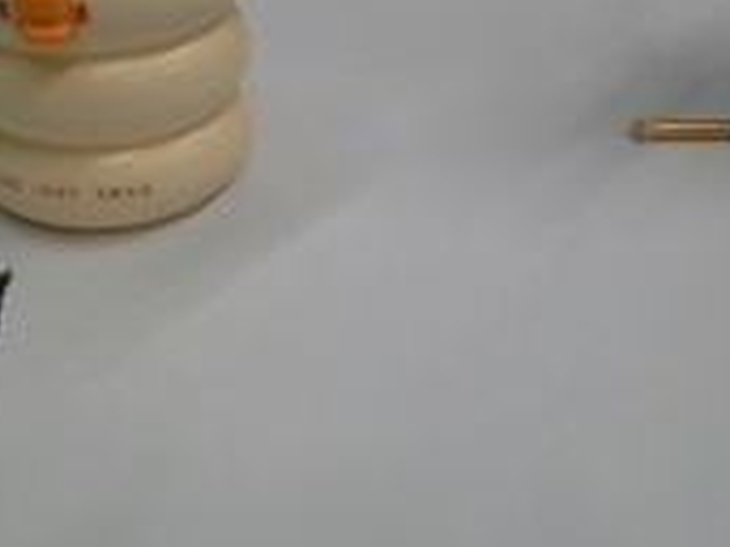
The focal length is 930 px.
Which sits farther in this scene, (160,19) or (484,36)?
(484,36)

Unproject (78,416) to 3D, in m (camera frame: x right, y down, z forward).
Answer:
(-0.076, 0.037, 0.249)

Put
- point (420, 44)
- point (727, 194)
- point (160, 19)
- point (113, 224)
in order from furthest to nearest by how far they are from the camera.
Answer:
point (420, 44), point (727, 194), point (113, 224), point (160, 19)

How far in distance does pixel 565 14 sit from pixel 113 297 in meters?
0.31

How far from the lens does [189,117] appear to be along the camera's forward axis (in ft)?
0.98

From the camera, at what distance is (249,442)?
24.6 cm

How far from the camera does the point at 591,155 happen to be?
37.2cm

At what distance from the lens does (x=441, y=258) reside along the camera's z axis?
313 mm

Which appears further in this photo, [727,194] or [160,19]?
[727,194]

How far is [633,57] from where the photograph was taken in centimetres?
44.9

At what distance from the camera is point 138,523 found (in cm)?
22.4

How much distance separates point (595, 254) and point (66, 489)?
186 mm

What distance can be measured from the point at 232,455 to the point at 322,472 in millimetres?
24

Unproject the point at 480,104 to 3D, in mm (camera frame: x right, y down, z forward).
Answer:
(50, -74, 402)

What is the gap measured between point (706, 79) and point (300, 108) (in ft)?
0.65

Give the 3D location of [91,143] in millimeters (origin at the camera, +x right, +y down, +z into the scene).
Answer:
(-86, -41, 287)

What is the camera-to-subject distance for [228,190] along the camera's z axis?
1.108 ft

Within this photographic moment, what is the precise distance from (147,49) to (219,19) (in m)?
0.03

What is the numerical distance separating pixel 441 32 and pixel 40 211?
23.8cm

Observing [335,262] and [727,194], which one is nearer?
[335,262]

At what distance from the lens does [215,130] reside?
0.31 meters

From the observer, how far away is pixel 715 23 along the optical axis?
19.38 inches

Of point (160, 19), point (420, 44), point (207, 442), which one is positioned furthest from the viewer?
point (420, 44)
